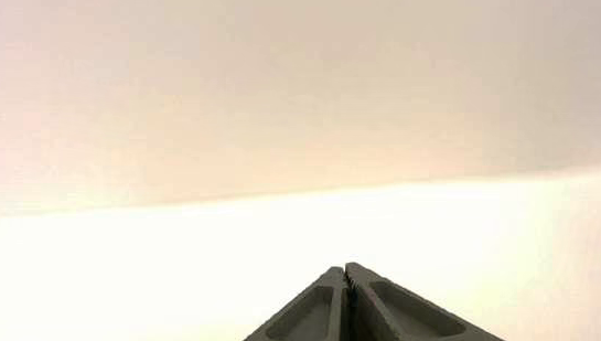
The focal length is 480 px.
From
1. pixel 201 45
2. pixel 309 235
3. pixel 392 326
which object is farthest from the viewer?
pixel 309 235

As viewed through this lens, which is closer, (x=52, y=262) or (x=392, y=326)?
(x=392, y=326)

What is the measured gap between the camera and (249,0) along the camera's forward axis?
1.769 ft

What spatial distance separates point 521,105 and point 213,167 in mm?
453

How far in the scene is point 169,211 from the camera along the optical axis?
697 millimetres

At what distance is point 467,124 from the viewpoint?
69.8 centimetres

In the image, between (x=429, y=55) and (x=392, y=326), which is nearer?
(x=392, y=326)

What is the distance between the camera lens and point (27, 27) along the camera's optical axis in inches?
20.40

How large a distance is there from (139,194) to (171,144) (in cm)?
9.8

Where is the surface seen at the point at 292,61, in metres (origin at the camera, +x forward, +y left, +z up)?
(0.591, 0.009, 0.132)

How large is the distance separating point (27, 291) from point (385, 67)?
521mm

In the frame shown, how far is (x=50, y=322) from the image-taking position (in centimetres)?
54.0

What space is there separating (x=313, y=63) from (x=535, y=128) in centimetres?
37.4

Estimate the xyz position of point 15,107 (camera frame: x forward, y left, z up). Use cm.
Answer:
(56.8, 33.1, 7.3)

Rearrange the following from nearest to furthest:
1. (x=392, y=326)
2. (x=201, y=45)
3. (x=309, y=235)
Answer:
(x=392, y=326)
(x=201, y=45)
(x=309, y=235)

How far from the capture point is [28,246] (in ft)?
2.08

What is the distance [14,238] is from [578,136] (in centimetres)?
84.8

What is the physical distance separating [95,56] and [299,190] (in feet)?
1.06

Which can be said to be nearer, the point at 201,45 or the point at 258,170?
the point at 201,45

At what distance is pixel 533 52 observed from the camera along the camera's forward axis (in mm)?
645

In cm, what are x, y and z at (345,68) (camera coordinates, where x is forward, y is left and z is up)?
(60.9, -5.7, 12.7)

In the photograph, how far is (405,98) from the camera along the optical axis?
652 millimetres

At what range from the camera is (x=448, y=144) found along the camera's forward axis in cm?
71.3
